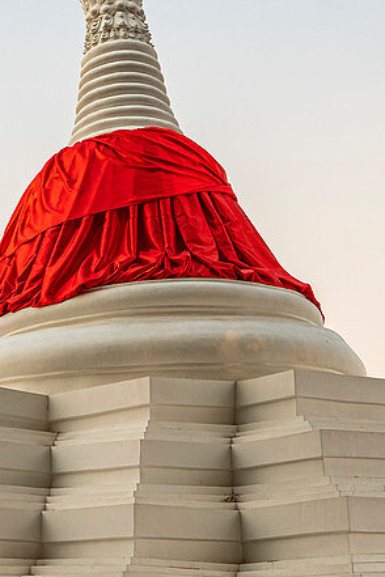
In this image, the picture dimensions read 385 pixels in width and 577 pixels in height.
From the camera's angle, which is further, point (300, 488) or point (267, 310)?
point (267, 310)

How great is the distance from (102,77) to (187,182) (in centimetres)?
256

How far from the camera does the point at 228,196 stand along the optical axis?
615 inches

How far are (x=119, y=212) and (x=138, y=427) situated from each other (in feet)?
12.7

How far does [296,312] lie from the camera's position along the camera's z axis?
14.4 metres

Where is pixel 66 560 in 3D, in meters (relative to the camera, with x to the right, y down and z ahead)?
(-1.18, 2.53, 10.92)

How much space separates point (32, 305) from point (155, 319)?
1838 millimetres

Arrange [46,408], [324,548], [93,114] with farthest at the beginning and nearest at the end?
[93,114] > [46,408] > [324,548]

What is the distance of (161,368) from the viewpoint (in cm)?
1293

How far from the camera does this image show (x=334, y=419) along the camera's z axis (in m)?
11.6

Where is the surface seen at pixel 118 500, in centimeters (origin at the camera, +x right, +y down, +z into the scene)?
(-69, 196, 1087)

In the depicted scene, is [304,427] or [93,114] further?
[93,114]

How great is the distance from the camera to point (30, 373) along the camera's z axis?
1336 centimetres

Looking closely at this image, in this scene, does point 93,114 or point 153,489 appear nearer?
point 153,489

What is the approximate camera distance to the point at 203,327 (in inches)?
518

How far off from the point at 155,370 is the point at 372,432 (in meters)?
2.78

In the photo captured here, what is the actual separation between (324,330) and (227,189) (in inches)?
102

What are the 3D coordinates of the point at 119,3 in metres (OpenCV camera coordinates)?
(-1.07, -4.17, 17.17)

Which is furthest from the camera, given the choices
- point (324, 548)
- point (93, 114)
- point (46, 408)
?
point (93, 114)

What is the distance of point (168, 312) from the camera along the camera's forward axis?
13.6 m

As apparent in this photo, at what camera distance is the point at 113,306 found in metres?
13.6

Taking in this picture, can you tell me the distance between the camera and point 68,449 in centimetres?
1193

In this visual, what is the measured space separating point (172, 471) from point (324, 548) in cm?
185
